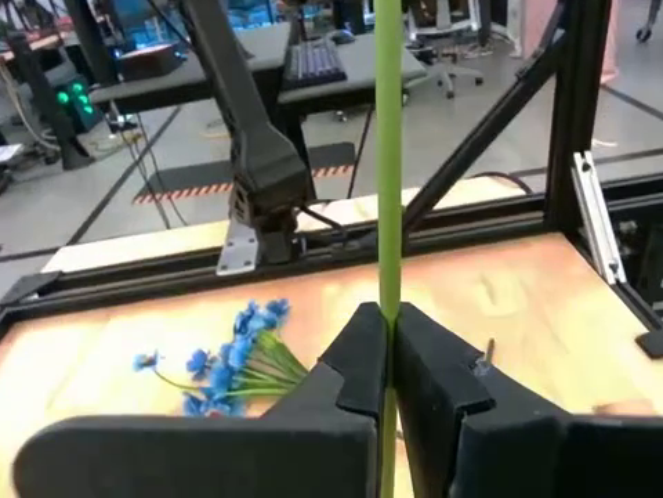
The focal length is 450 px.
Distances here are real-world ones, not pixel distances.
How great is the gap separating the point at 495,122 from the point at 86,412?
52.1 centimetres

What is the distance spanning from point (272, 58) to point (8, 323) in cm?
74.6

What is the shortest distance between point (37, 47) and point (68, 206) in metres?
1.650

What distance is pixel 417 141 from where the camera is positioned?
2.945 metres

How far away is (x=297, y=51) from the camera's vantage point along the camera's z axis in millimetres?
1280

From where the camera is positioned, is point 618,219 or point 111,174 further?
point 111,174

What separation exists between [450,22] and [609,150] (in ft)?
5.295

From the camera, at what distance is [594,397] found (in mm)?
365

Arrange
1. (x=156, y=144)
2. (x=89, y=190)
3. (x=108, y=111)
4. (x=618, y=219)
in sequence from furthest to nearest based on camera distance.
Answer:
1. (x=156, y=144)
2. (x=89, y=190)
3. (x=108, y=111)
4. (x=618, y=219)

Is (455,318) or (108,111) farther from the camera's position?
(108,111)

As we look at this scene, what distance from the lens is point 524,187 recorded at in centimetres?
64.8

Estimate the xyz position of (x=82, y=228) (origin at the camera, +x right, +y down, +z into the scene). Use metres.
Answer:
(-1.508, -0.121, 2.749)

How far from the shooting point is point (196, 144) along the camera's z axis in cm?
361.7

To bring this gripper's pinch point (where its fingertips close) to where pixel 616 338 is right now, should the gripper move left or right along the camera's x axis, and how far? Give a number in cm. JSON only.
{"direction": "right", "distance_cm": 25.6}

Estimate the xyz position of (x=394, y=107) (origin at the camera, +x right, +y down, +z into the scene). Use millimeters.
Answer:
(13, -30, 94)

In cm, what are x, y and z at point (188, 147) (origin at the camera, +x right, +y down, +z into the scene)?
(-113.7, -81.0, 361.5)

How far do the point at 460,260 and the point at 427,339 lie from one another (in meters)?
0.485

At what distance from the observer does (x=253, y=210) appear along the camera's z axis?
529mm

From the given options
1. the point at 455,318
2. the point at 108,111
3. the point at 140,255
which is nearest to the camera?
the point at 455,318

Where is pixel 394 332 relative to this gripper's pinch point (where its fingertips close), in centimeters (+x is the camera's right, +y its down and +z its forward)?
(-0.1, -0.3, -1.8)

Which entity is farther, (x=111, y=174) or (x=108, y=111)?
(x=111, y=174)

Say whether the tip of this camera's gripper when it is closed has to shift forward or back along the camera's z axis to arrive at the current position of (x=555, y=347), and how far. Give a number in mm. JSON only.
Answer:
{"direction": "forward", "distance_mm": 304}

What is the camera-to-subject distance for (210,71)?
47.7cm

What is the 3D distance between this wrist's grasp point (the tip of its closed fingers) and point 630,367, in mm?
380

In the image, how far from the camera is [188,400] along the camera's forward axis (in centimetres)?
43.4

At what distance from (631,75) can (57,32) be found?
4901mm

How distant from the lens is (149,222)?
2.680m
